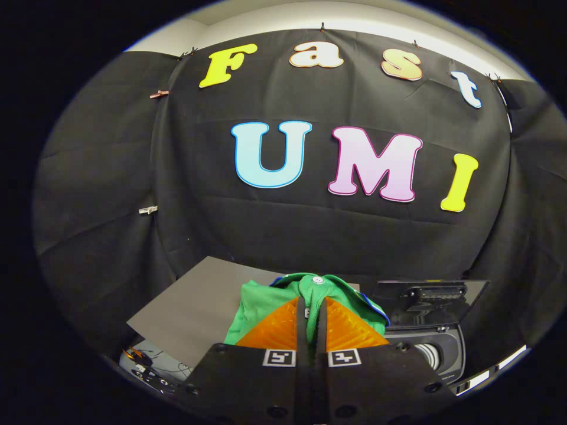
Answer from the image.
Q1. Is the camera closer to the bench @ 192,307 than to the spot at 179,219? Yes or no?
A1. yes

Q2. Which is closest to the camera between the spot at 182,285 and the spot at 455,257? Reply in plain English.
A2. The spot at 182,285 is closest.

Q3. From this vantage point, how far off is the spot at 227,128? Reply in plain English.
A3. 711 millimeters or so.

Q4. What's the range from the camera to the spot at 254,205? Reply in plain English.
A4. 802 millimeters, roughly.

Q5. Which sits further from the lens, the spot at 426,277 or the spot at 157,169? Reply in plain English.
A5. The more distant is the spot at 157,169.

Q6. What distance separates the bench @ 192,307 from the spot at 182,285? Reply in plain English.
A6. Looks like 70 millimeters.

